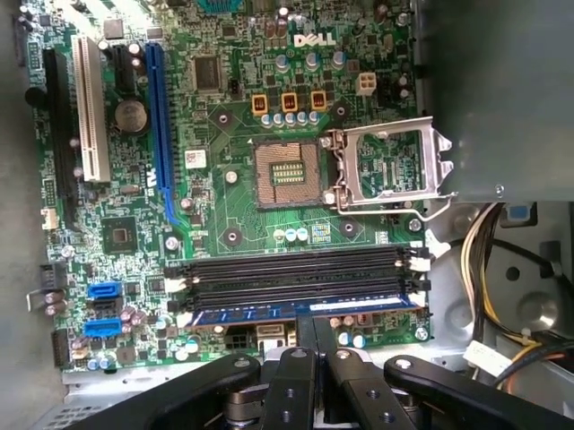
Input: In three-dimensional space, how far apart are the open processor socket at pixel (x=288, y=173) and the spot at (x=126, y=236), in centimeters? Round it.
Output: 11 cm.
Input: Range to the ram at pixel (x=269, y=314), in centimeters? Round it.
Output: 21 cm.
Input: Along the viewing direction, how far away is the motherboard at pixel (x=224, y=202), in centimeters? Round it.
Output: 23 cm.
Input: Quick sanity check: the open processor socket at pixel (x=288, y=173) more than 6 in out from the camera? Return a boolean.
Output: True
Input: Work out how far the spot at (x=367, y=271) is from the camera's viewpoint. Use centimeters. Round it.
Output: 23 cm.
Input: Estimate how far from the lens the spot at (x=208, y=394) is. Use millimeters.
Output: 94 mm.
